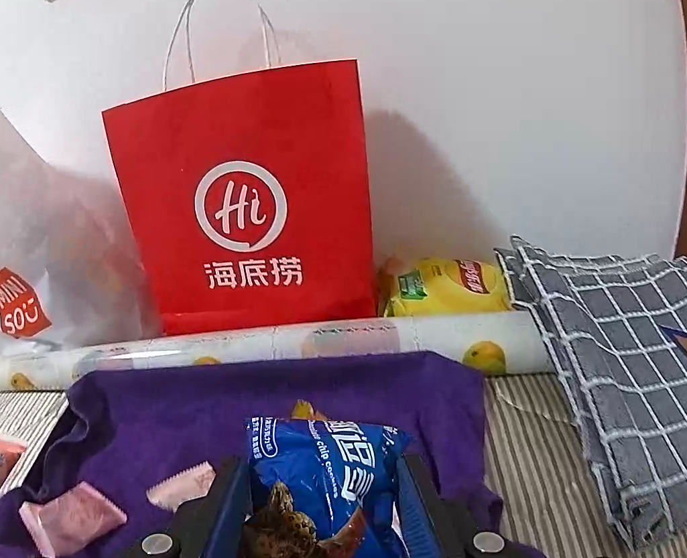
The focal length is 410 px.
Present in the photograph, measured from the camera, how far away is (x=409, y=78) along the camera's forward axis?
1.364 feet

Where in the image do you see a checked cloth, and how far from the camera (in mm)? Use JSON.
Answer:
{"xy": [657, 364], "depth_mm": 294}

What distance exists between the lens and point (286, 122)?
0.314 m

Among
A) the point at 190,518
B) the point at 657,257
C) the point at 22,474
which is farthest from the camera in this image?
the point at 657,257

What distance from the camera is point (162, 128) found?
12.53 inches

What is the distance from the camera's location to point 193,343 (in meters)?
0.355

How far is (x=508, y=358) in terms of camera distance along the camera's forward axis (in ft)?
1.122

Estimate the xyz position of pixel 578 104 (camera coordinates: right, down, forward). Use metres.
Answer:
(0.279, -0.224, 0.410)

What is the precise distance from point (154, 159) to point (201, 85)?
79 mm

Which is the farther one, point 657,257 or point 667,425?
point 657,257

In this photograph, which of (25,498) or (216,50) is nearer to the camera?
(25,498)

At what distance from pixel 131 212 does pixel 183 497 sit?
263mm

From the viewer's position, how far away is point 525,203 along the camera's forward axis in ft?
1.531

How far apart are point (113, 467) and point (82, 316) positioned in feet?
0.573

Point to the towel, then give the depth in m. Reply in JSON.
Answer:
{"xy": [167, 411], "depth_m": 0.333}

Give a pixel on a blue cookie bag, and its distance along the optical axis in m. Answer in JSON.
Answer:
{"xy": [322, 498], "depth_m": 0.095}

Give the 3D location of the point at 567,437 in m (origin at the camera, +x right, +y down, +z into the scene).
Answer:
(0.187, 0.121, 0.286)

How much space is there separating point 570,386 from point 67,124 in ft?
2.066

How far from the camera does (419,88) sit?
0.420 meters

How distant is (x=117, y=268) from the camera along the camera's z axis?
1.344 ft
